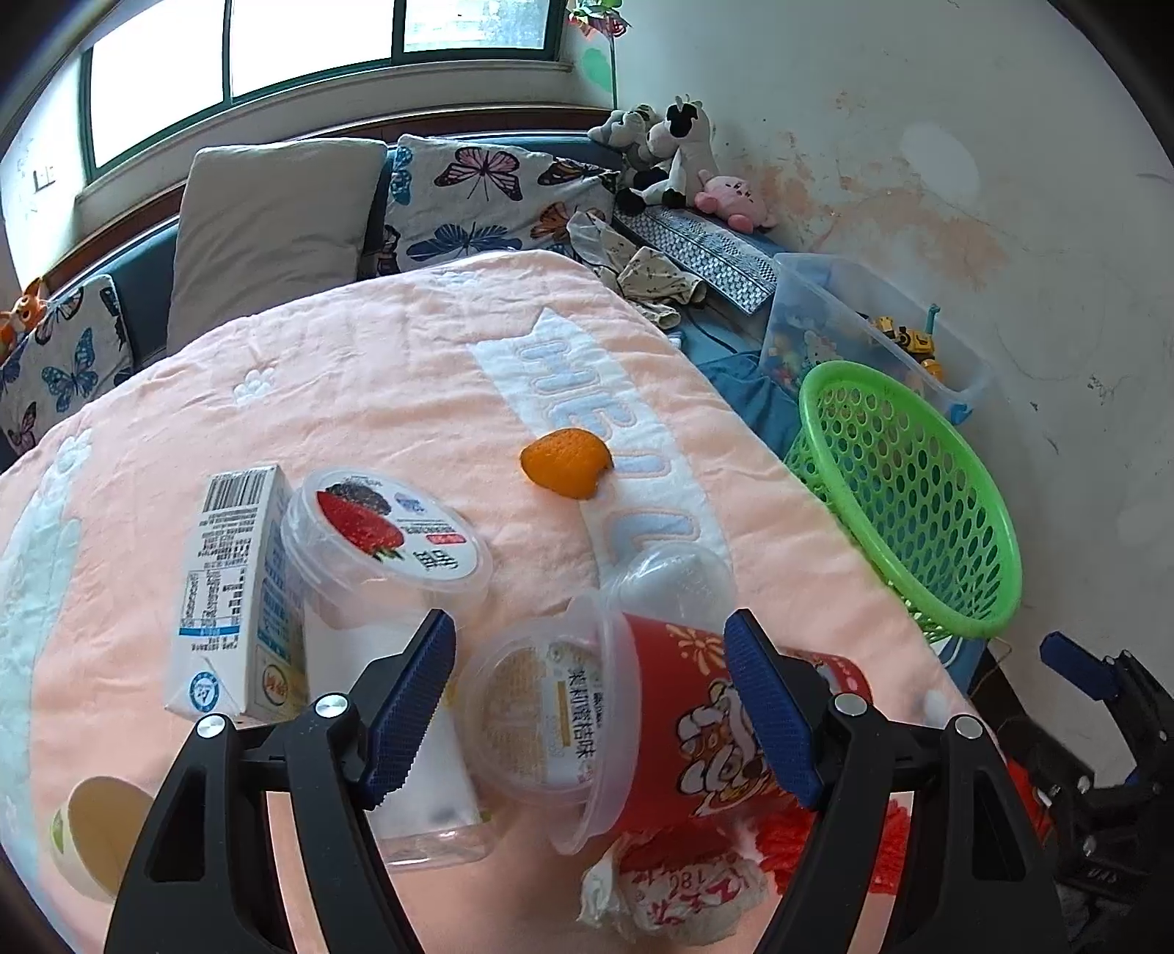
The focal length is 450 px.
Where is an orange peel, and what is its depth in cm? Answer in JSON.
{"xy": [565, 462], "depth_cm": 22.7}
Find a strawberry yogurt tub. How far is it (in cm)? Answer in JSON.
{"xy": [381, 543], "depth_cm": 14.9}
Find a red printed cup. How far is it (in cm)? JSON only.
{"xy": [690, 726], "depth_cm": 10.7}
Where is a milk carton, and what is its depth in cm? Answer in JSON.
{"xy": [235, 594], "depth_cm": 12.0}
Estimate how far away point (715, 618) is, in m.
0.195
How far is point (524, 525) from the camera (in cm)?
22.9
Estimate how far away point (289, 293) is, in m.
0.724
